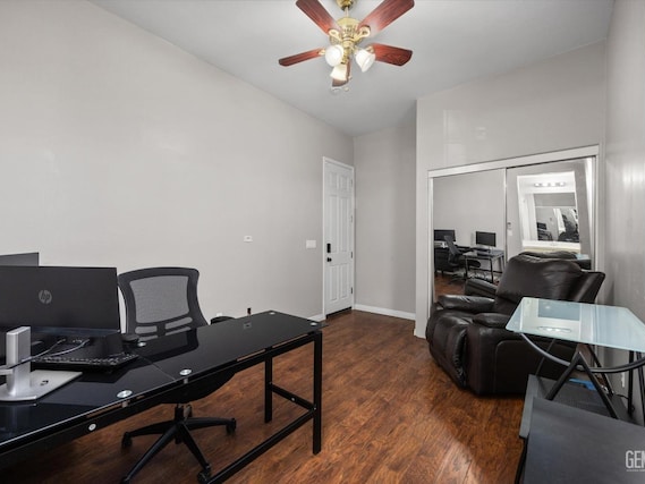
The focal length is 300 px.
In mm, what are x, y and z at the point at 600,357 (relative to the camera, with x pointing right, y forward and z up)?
(2481, 2829, -1037)

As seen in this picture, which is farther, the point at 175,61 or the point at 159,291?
the point at 175,61

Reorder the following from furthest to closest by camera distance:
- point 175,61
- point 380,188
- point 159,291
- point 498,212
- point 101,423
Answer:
point 380,188
point 498,212
point 175,61
point 159,291
point 101,423

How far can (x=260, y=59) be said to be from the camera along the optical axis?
9.63 ft

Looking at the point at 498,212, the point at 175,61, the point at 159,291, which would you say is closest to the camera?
the point at 159,291

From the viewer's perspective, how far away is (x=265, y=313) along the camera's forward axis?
2.00m

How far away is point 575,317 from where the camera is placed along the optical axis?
1.60 metres

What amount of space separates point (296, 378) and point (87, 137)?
2.57m

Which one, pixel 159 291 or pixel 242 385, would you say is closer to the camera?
pixel 159 291

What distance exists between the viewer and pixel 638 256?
5.72 feet

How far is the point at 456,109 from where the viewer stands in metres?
3.57

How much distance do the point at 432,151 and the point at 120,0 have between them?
3.35 m

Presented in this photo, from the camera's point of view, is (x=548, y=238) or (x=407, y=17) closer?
(x=407, y=17)

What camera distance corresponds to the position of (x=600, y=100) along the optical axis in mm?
2848

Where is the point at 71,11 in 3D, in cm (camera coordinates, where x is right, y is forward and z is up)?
(-182, 207, 167)

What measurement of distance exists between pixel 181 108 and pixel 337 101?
194 centimetres

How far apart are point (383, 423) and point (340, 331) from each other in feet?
6.50

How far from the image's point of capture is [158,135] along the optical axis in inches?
102

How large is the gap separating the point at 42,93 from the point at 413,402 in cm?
347

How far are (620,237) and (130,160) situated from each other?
148 inches

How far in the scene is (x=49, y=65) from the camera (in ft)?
6.46

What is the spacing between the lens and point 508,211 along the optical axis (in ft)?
11.1

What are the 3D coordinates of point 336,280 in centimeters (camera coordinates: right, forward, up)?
(20, 483, -62)
